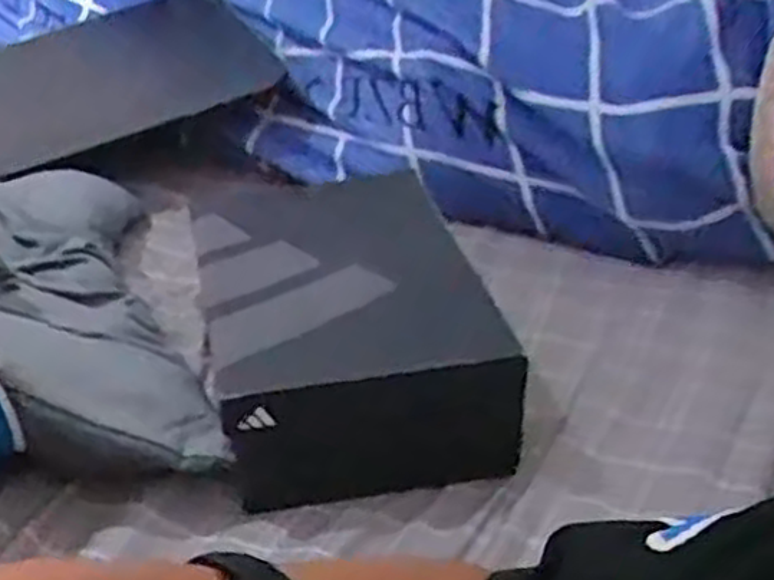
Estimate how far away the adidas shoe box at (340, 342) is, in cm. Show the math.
Edges: (340, 182), (385, 494)
Actual size ≈ 27.2 cm
Size in the image = √((385 - 340)² + (494 - 182)²) = 315 px
Focal length ≈ 980 px
Depth = focal length × actual size / size in the image = 980 × 27.2 / 315 = 84.6 cm
